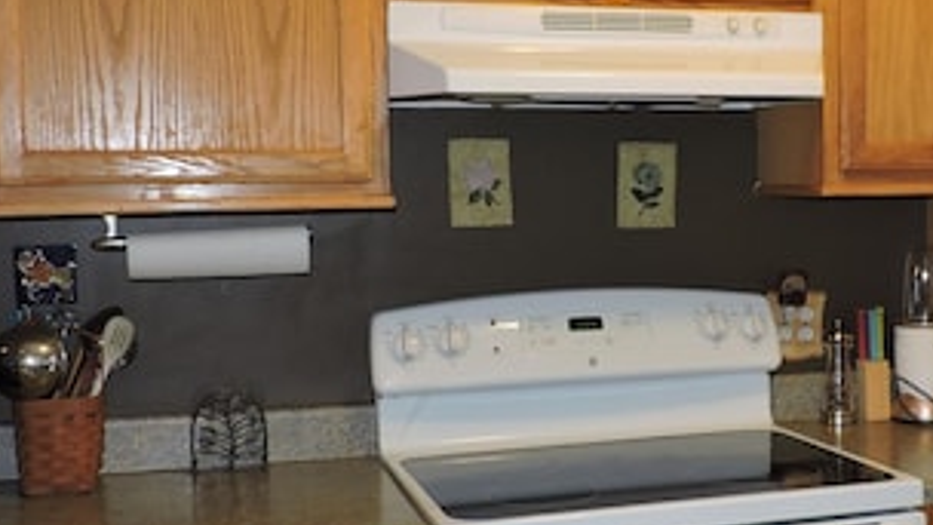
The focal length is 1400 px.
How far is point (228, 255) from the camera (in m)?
2.387
